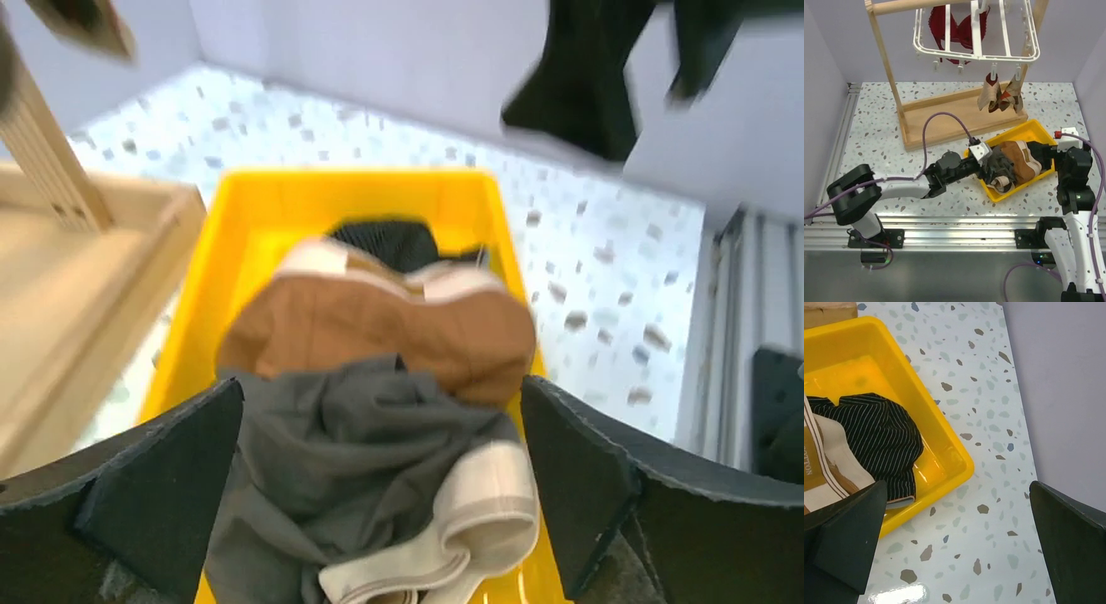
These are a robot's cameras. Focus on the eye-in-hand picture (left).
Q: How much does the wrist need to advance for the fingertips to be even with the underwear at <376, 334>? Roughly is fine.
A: 9 cm
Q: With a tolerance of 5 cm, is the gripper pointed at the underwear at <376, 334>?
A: no
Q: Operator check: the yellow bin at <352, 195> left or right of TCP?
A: left
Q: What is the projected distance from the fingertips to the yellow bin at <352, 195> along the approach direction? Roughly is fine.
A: 30 cm
